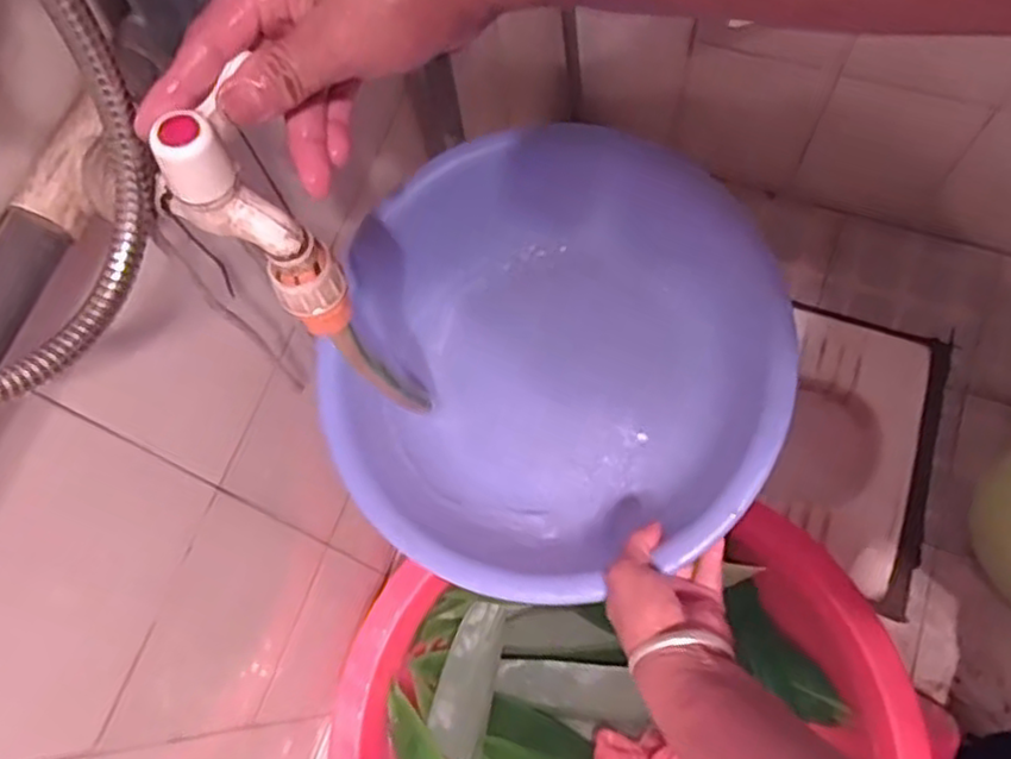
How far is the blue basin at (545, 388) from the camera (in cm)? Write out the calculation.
Edge pixels: (317, 364), (797, 364)
True size ≈ 37.4 cm
Size in the image = 797 - 317 = 480 px
Focal length ≈ 800 px
Distance = focal length × true size / size in the image = 800 × 37.4 / 480 = 62.3 cm
